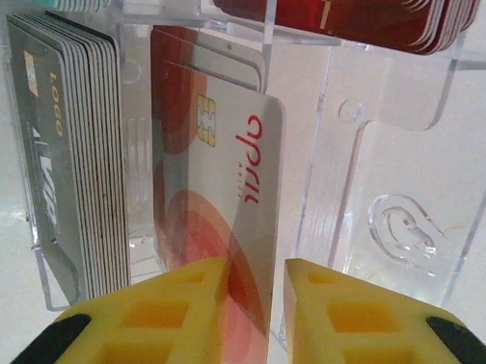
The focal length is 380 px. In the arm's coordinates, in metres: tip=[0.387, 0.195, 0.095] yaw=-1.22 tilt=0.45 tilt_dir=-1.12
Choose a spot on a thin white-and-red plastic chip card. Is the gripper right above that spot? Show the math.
Thin white-and-red plastic chip card: pixel (225, 189)
Going straight down, the gripper lands at: (257, 275)
Offset right in the picture ≈ -0.006 m
Offset up in the picture ≈ 0.024 m
Picture right, in the arm's axes = (cos(yaw), sin(yaw)) = (cos(-1.22), sin(-1.22)) = (0.344, -0.939)
Picture up, in the arm's axes = (-sin(yaw), cos(yaw)) = (0.939, 0.344)
Move = offset right × picture right + offset up × picture up = -0.006 × (0.344, -0.939) + 0.024 × (0.939, 0.344) = (0.020, 0.014) m
New position = tip + move = (0.387, 0.195) + (0.020, 0.014) = (0.407, 0.209) m
Distance to move = √(0.020² + 0.014²) = 0.024 m
Lined up (within 0.02 m)? 0.024 ≥ 0.02, so no
